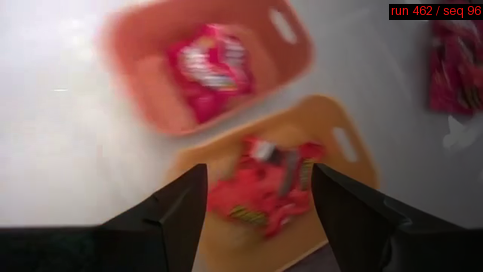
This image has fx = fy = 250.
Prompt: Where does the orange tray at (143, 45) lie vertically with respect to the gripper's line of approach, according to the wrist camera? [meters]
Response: up: 0.054 m

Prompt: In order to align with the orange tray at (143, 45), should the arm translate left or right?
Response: left

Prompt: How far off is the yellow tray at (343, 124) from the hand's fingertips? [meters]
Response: 0.133 m

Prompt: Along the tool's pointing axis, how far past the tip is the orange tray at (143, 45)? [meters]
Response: 0.138 m

